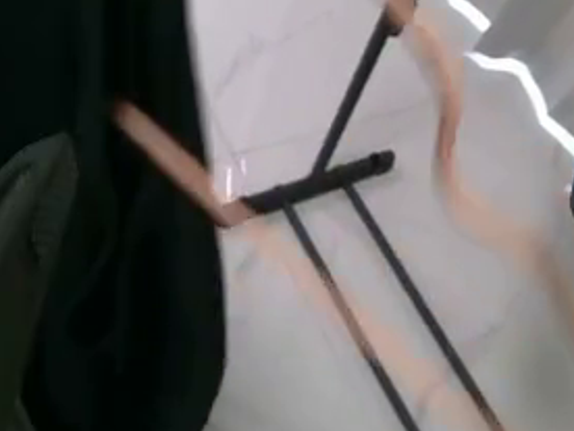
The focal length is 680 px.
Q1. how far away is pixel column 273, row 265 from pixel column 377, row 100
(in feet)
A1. It comes to 1.6 feet.

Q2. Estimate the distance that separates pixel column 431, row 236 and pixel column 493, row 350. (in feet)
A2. I get 0.8 feet.

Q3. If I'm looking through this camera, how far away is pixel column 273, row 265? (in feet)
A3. Roughly 4.2 feet.

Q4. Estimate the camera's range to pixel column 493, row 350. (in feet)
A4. I'd estimate 4.2 feet.

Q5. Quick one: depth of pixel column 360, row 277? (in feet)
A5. 4.2 feet.

